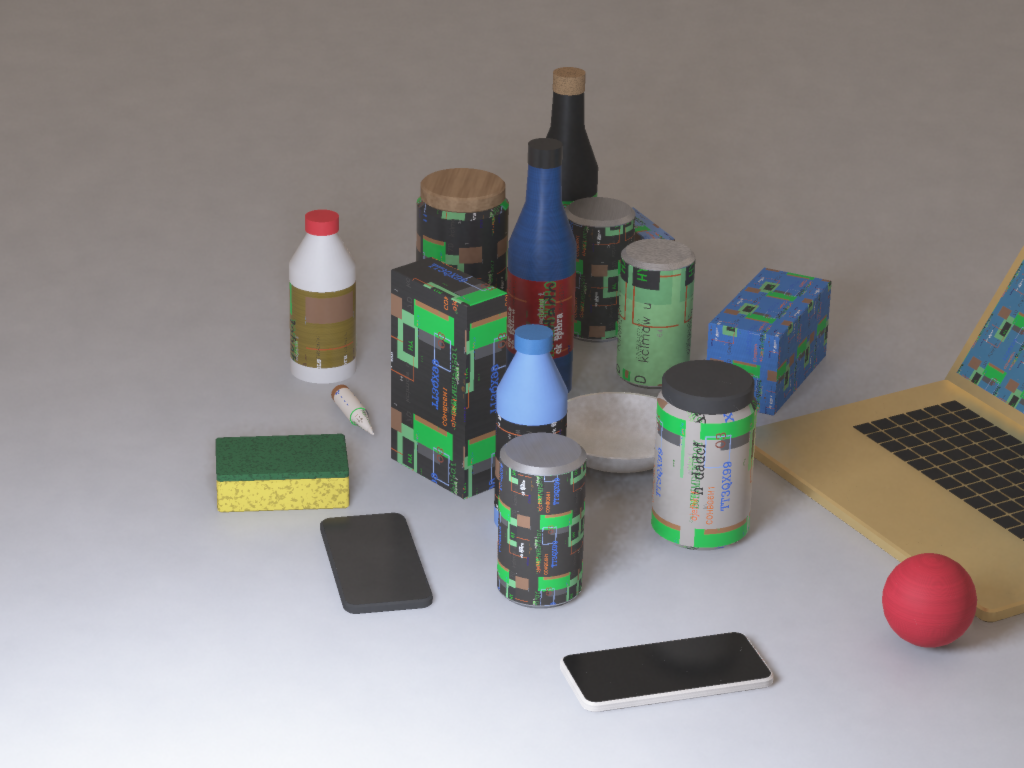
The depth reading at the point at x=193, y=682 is 1.99 metres.
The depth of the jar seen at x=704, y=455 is 2.14 metres.
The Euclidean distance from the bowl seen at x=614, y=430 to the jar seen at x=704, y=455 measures 0.23 metres.
